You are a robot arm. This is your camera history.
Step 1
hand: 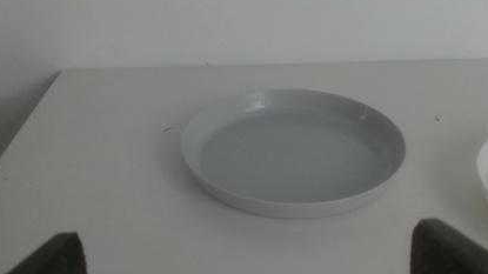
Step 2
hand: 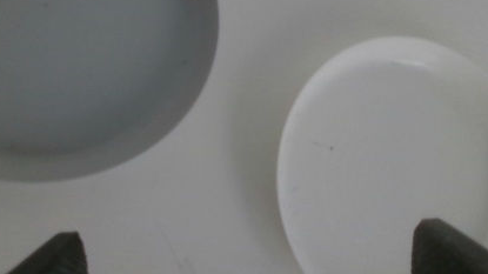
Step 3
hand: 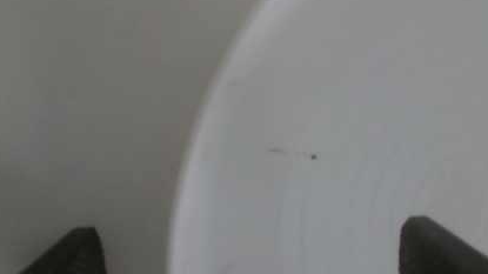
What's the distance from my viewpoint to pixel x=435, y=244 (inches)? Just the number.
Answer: 4.0
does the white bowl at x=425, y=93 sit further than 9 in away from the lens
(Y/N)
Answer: N
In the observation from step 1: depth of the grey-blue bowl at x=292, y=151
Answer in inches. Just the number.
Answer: 18.6
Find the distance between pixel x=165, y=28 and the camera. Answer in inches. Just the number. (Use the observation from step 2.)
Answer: 12.2
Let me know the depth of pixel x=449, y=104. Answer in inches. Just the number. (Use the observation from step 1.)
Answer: 21.6
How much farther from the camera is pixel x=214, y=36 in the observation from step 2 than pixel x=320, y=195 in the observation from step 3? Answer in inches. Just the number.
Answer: 7.0
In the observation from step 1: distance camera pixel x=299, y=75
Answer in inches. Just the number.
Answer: 24.4
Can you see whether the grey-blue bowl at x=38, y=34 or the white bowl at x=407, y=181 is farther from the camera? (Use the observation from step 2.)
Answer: white bowl
